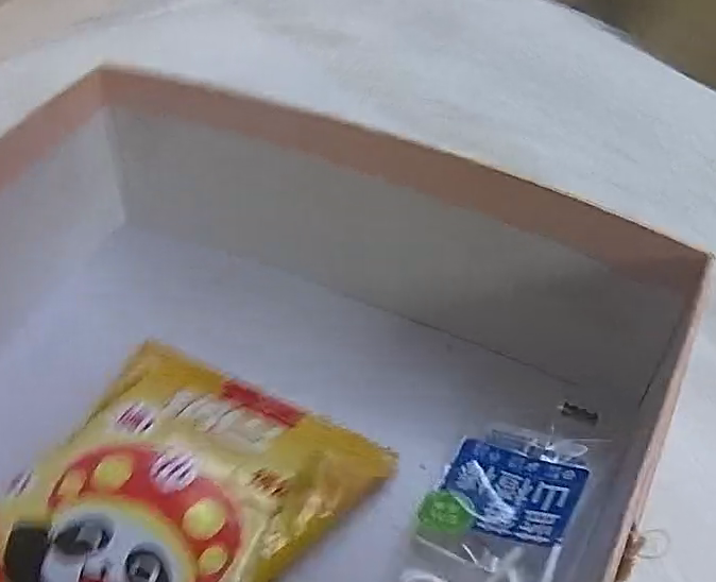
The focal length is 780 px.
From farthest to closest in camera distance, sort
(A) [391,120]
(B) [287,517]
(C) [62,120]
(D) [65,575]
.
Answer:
1. (A) [391,120]
2. (C) [62,120]
3. (B) [287,517]
4. (D) [65,575]

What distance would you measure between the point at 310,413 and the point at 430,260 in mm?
56

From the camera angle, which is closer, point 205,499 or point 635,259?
point 205,499

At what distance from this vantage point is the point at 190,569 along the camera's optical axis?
0.153m

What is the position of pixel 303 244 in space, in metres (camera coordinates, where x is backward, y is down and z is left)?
(-0.243, -0.014, 0.017)

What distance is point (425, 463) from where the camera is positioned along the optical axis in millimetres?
204

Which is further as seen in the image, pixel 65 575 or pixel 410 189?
pixel 410 189

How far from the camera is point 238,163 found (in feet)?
0.776

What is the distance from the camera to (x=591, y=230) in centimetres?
19.4

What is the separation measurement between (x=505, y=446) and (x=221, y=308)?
0.316 ft

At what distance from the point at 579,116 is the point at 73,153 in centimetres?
20.7

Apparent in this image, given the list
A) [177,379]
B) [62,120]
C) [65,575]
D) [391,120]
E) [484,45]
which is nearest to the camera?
[65,575]

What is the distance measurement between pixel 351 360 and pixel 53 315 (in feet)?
0.321

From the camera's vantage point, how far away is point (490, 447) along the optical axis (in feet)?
0.670

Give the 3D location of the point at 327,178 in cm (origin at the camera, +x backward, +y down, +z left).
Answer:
(-22.5, -3.2, 0.9)

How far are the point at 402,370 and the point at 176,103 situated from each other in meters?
0.106

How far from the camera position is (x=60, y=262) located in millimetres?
251

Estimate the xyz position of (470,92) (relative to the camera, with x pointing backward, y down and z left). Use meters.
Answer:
(-0.342, -0.089, -0.047)

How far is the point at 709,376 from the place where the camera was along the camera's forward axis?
22.8 cm

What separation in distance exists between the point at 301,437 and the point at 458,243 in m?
0.068

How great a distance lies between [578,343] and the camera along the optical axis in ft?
0.705

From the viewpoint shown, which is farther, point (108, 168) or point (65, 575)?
point (108, 168)

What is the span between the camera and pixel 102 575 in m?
0.150
